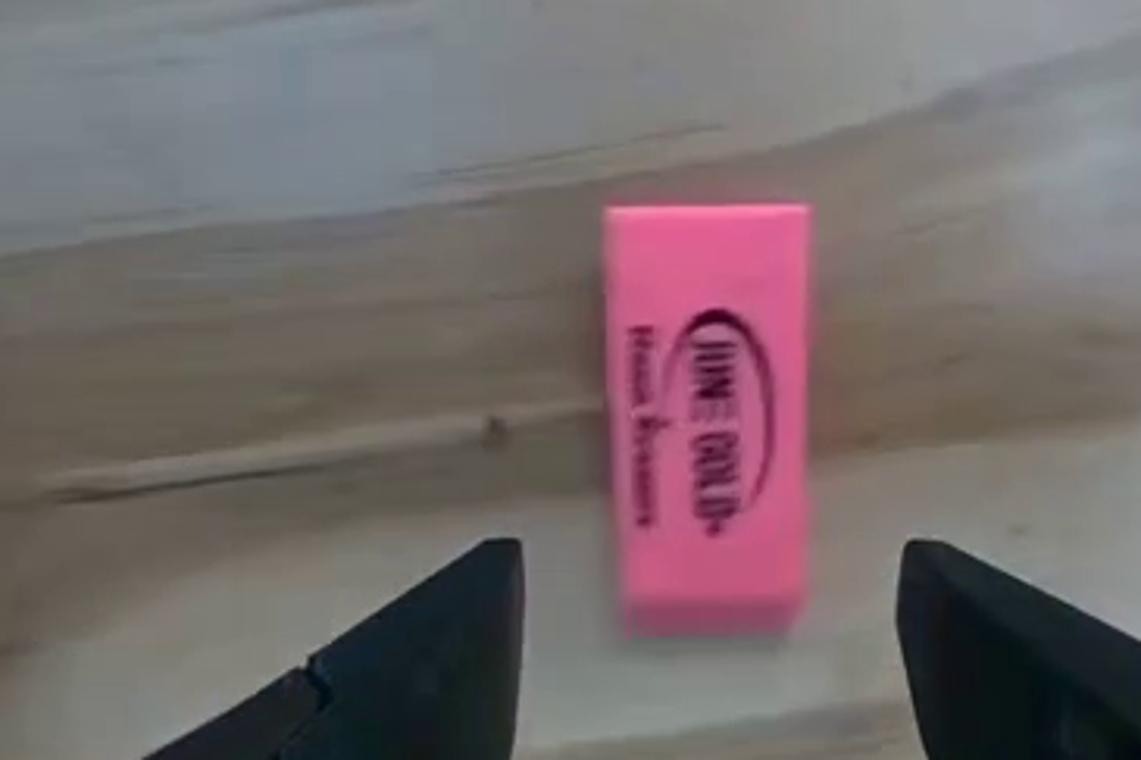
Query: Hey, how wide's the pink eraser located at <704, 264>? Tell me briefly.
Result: The pink eraser located at <704, 264> has a width of 0.8 inches.
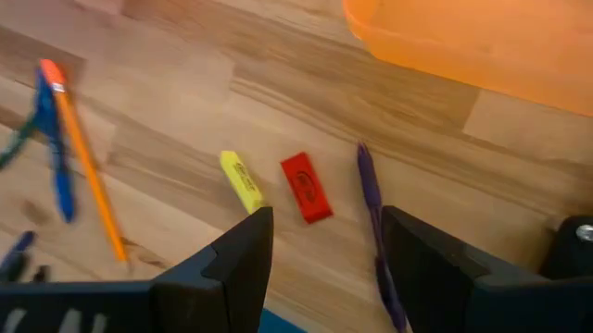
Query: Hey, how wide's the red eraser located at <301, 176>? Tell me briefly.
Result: The red eraser located at <301, 176> has a width of 0.8 inches.
